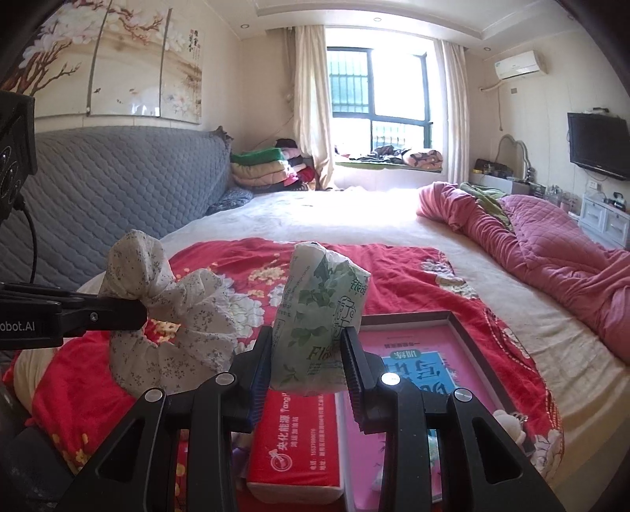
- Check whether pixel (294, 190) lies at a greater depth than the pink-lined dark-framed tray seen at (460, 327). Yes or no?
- Yes.
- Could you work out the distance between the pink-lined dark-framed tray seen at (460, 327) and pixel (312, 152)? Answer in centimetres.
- Approx. 260.7 cm.
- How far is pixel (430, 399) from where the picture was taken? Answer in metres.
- Approx. 0.069 m.
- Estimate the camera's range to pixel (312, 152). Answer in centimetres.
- Approx. 252.1 cm.
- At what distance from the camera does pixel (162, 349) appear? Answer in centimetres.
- Approx. 10.7 cm.
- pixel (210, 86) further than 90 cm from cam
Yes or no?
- Yes.
